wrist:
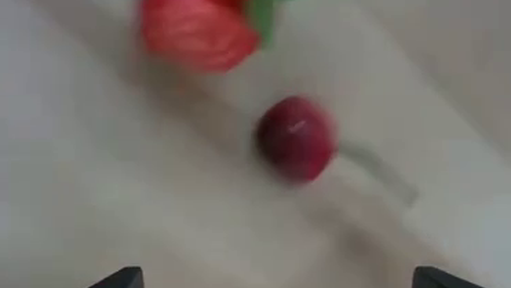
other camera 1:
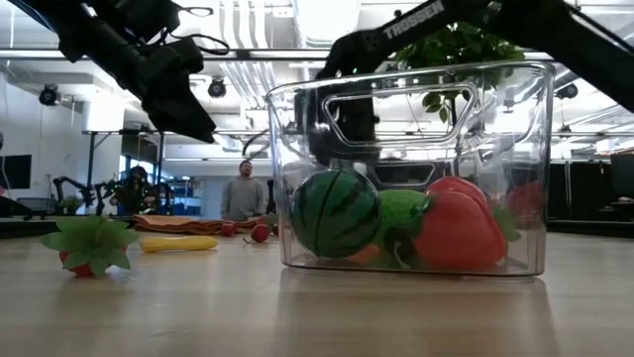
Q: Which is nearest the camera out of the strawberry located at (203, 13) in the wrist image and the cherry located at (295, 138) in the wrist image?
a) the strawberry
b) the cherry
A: a) the strawberry
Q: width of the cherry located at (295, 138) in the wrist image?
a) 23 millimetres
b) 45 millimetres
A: a) 23 millimetres
